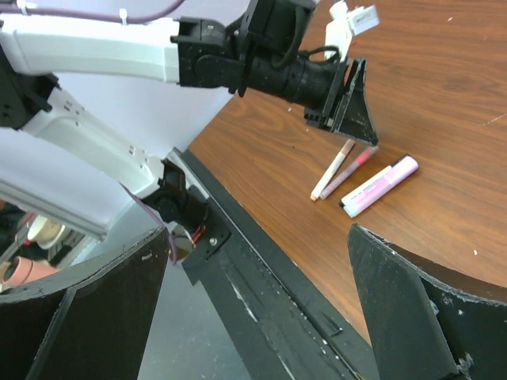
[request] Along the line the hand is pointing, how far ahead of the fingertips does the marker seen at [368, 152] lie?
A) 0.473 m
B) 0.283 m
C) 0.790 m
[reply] B)
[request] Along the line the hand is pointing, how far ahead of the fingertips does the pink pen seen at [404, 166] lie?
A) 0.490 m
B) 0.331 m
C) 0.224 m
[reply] C)
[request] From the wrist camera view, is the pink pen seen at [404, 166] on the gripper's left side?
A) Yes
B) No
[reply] B)
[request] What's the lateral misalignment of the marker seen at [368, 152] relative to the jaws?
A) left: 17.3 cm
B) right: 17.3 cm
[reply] B)
